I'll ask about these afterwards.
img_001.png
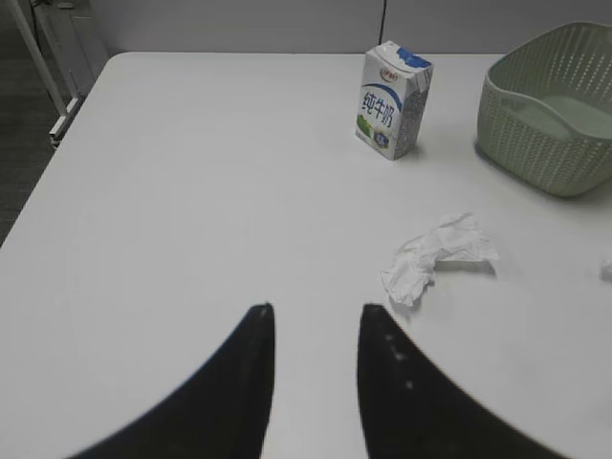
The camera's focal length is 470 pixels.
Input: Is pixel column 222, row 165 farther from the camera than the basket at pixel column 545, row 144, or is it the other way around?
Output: pixel column 222, row 165
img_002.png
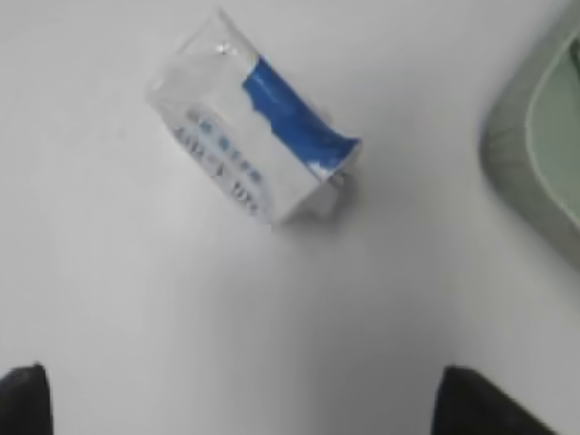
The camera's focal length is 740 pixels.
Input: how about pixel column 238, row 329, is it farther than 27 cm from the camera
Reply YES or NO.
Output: YES.
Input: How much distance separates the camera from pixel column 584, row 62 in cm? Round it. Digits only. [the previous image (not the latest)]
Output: 57
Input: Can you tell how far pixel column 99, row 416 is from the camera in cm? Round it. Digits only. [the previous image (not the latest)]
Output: 35
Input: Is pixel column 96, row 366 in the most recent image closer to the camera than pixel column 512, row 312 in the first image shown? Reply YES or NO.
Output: YES.
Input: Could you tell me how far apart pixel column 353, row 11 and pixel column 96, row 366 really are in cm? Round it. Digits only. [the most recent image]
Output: 20
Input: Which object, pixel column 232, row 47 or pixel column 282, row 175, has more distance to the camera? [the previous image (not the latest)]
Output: pixel column 232, row 47
